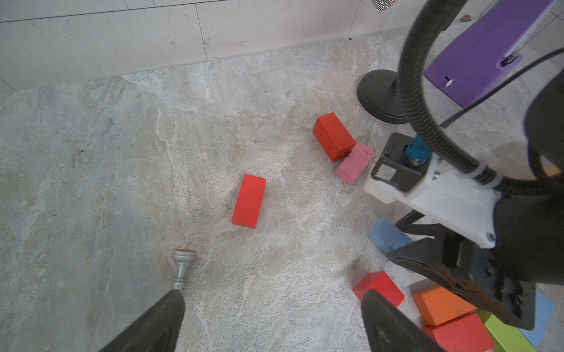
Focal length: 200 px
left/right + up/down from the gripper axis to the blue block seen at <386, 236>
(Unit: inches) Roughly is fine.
5 right; 3 down
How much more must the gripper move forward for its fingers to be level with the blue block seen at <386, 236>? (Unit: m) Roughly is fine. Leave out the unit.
0.12
